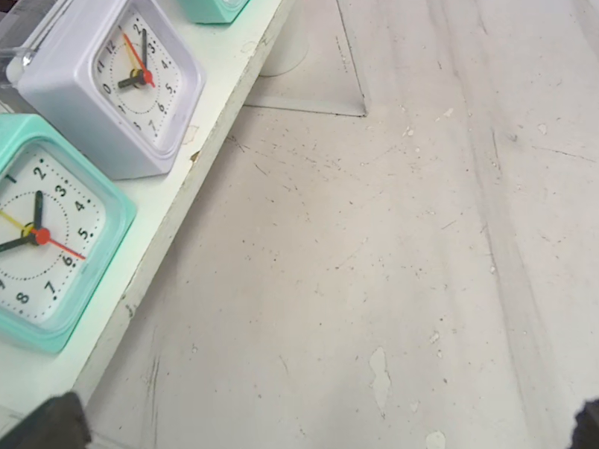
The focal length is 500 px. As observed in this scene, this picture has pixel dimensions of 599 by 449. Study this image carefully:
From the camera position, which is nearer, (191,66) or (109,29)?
(109,29)

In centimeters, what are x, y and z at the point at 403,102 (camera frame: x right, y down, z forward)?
(9.1, -10.1, 42.2)

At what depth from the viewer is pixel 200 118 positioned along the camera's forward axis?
24.1 cm

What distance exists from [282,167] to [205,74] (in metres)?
0.184

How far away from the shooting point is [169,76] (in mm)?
237

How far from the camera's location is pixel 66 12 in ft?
0.683

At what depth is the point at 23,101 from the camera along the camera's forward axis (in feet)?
0.704

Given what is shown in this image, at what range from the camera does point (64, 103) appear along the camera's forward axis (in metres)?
0.190

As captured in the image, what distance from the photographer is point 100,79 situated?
0.198 metres

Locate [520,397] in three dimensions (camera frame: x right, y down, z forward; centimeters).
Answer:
(12.7, 9.0, 29.4)

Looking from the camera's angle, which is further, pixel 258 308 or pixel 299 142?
pixel 299 142

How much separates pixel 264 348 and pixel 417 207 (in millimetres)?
142

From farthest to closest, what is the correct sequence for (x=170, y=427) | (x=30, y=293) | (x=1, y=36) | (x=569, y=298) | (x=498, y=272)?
(x=170, y=427), (x=498, y=272), (x=569, y=298), (x=1, y=36), (x=30, y=293)

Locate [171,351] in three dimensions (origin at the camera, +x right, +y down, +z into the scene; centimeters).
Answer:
(-8.8, 8.0, 37.9)

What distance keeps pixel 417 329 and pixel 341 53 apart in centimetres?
26.6

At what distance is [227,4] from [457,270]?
216 millimetres

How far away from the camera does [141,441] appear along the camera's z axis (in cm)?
35.5

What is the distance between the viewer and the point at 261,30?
0.860 feet

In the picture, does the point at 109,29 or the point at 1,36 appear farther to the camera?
the point at 1,36

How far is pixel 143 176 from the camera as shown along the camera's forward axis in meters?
0.226

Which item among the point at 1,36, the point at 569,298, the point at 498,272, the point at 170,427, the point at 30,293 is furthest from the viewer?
the point at 170,427

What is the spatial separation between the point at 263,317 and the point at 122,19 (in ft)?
0.715

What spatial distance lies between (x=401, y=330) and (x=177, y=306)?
6.57 inches
